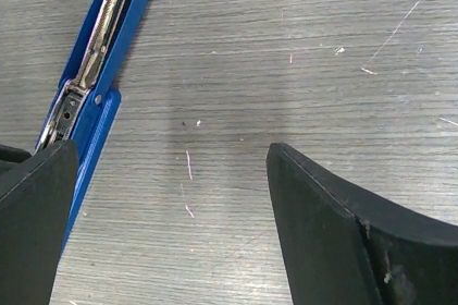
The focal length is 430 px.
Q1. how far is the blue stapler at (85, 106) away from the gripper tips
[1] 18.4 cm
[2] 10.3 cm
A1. [2] 10.3 cm

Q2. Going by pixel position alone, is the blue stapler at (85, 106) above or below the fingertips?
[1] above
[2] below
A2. [1] above

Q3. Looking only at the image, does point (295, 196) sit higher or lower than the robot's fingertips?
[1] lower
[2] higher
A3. [1] lower

